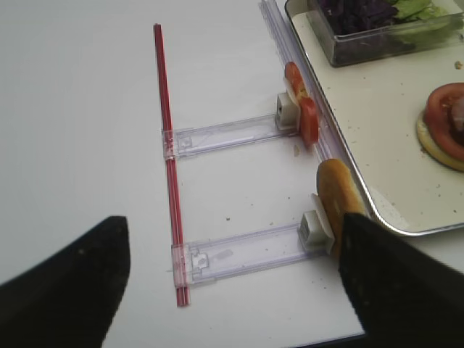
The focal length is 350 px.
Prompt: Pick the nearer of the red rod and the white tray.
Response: The red rod.

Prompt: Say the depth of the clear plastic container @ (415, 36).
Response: Somewhere near 43.6 cm.

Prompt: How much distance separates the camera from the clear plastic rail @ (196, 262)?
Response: 33.1 cm or so.

